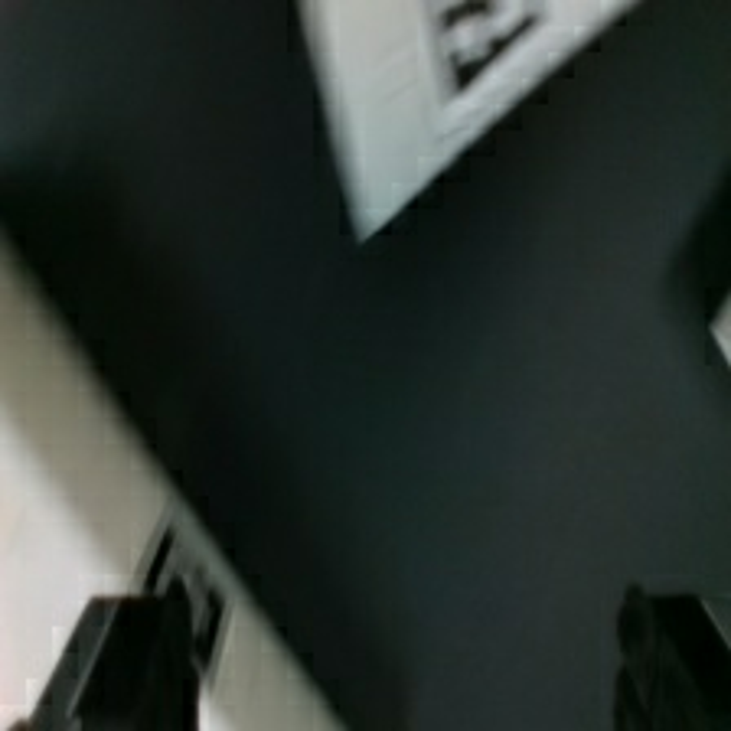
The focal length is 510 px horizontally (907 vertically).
Query: The surface at (70, 223) — depth (cm)? No need to be exact. Say it as you would aloud.
Result: Fourteen centimetres
Query: How far off is the surface at (693, 507) from whoever took this picture (cm)? No need to be exact. Say it as you would aloud.
Result: Sixteen centimetres
Query: Work out how far the surface at (217, 373) is from the camera's viewpoint. Use cm. No need to be exact. Say it as you would aloud.
Result: Fourteen centimetres
Query: Could you estimate how far the surface at (670, 243) is from the camera (cm)? No need to be exact. Say it as you would aloud.
Result: Fourteen centimetres
Query: Can you tell how far the surface at (11, 517) is from the camera (cm)? No need to be exact. Say it as you would aloud.
Result: Fourteen centimetres
